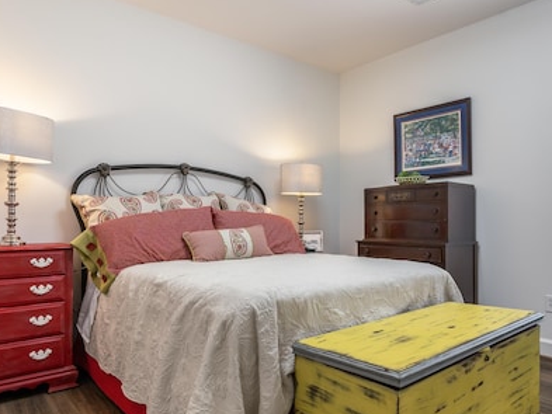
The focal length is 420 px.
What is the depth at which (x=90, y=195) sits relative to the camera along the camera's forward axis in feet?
10.1

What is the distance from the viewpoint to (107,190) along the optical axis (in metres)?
3.22

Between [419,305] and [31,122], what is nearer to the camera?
[419,305]

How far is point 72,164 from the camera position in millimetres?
3091

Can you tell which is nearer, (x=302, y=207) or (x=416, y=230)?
(x=416, y=230)

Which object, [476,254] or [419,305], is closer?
[419,305]

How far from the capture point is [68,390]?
8.15 ft

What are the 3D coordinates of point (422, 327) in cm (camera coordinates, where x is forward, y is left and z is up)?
(155, -57, -47)

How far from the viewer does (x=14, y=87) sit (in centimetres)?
291

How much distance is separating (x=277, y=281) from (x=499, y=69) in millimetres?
2674

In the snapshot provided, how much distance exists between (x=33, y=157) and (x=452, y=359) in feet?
8.24

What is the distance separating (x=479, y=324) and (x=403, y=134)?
2.61 meters

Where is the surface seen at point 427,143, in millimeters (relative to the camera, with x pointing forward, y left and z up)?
(3651, -1366, 563)

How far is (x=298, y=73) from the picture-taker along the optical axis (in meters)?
4.32

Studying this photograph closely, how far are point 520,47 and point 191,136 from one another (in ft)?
8.80

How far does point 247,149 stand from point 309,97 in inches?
38.4

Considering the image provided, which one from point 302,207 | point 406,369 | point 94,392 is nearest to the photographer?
point 406,369

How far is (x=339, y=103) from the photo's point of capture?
466 cm

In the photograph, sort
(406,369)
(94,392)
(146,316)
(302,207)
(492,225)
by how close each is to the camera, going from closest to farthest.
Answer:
(406,369) < (146,316) < (94,392) < (492,225) < (302,207)

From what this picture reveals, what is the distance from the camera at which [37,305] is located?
8.08 ft

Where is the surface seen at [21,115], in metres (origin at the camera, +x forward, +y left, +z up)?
(2.57, 1.43, 0.51)

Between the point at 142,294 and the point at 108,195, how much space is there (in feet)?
4.81

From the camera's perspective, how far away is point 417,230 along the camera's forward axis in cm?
318
